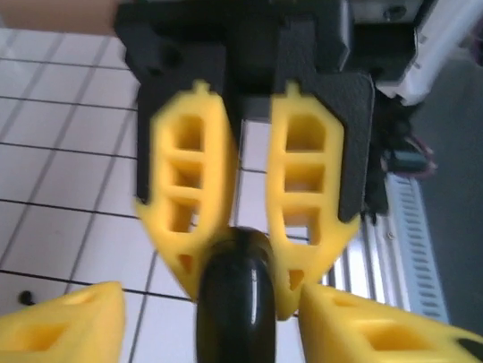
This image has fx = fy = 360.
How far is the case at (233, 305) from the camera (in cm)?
8.7
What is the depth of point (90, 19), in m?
0.770
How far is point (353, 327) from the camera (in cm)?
6.9
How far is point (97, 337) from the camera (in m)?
0.072
